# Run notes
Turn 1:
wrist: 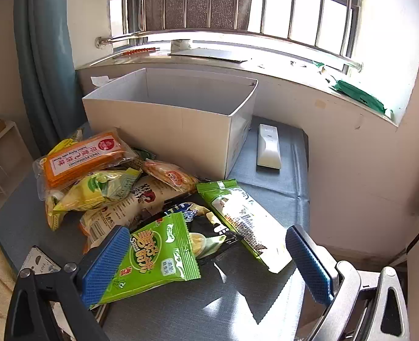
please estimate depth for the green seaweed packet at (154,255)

0.152 m

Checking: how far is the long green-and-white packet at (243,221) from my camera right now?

0.213 m

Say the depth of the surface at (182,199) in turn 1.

0.249 m

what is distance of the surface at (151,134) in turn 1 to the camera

0.287 m

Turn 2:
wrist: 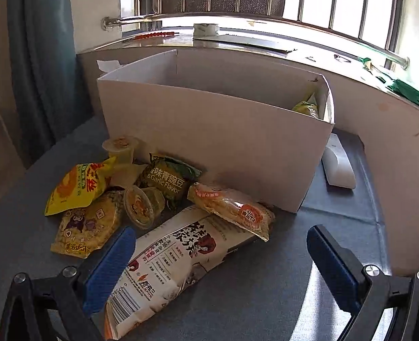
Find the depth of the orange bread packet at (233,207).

0.154 m

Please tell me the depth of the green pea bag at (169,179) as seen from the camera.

0.225 m

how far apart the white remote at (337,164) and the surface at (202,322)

0.260 m

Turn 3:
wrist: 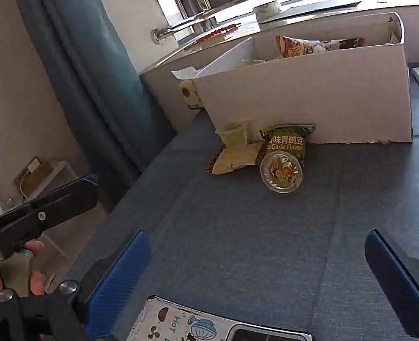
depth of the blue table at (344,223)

0.210 m

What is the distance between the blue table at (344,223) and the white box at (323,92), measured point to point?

0.146 m

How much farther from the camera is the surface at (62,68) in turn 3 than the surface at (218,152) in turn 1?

0.417 m

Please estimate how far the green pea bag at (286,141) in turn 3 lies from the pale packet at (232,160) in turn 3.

0.079 m

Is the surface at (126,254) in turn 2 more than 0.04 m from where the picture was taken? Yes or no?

yes

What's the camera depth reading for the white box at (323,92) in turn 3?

0.261 m

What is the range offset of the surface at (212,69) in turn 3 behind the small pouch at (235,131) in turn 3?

0.060 m

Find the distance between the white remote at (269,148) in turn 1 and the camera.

0.337 m

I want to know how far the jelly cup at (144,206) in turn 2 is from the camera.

0.196 m

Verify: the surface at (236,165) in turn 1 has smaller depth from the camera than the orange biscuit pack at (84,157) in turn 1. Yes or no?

no

